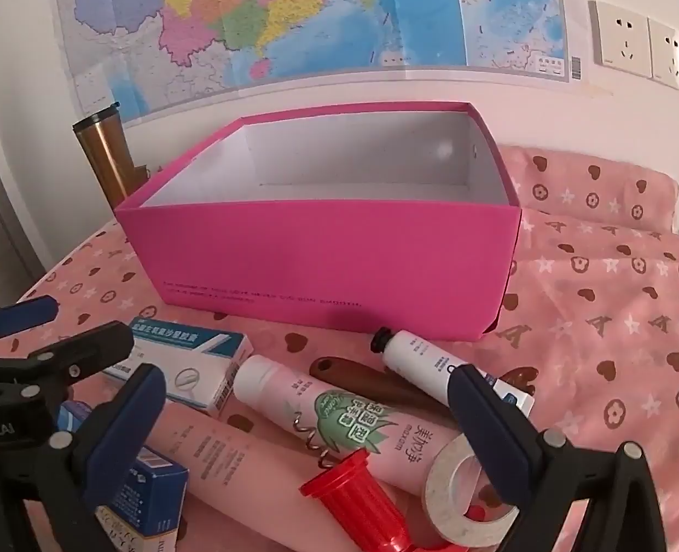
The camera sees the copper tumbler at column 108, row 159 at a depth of 40.8cm.
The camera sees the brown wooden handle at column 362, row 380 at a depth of 22.8cm.
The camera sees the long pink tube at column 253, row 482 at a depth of 17.0cm.
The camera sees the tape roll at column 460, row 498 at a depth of 15.6cm.
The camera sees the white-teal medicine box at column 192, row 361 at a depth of 24.1cm.
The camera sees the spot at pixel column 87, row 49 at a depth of 42.5cm.
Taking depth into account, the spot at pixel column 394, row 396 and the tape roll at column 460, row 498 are 8.6cm apart.
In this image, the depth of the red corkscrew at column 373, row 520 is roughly 13.8cm.
